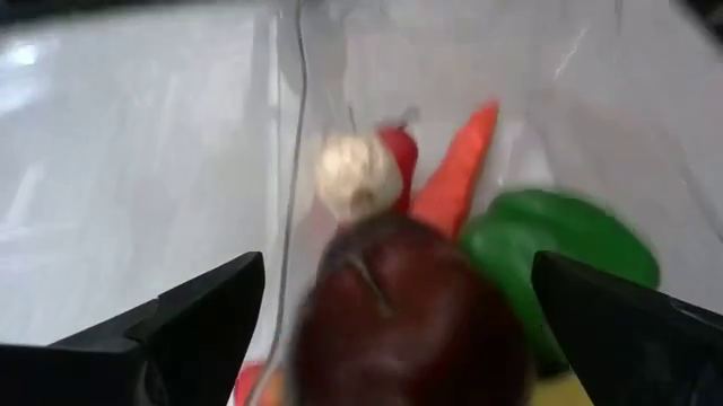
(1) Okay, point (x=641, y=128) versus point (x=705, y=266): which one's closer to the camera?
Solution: Looks like point (x=705, y=266).
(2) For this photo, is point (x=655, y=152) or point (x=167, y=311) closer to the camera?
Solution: It's point (x=167, y=311).
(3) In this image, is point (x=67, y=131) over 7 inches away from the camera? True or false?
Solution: true
